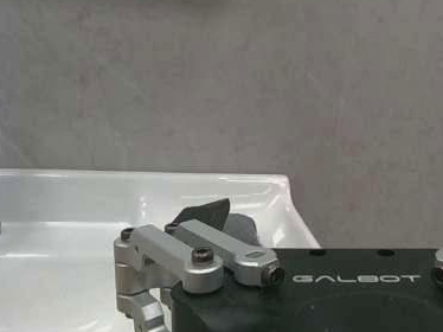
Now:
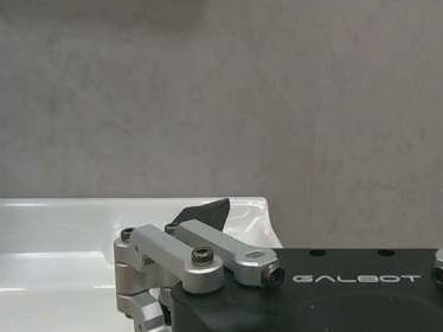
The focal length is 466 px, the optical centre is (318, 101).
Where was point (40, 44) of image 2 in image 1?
[71, 19]
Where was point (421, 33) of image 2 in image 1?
out of view
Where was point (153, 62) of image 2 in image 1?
[180, 39]
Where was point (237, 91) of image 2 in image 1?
[261, 70]
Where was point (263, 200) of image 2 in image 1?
[284, 178]
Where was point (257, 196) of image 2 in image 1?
[278, 173]
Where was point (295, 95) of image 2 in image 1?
[318, 75]
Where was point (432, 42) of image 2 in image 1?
out of view
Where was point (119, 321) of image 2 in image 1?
hidden
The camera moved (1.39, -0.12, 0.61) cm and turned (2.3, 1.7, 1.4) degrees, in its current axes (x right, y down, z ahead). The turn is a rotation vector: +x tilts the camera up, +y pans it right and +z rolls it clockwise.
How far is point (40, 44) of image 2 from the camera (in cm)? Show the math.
In image 1: (71, 19)
Lens distortion: small
With the camera's turn undone = (71, 19) rotated by (-2.3, -1.7, -1.4) degrees = (53, 43)
Shift in x = 53 − 40 = 13 px
Pixels from centre = 53 − 318 = -265 px
Depth = (focal length × move right − pixels from centre × move ahead) ÷ shift = (466 × 1.39 − (-265) × 0.61) ÷ 13 = (647.74 − (-161.65)) ÷ 13 = 809.39 ÷ 13 = 62.3 cm
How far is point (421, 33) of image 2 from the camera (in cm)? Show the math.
In image 1: out of view, so can't triangulate
Depth by eye ≈ 80.6 cm
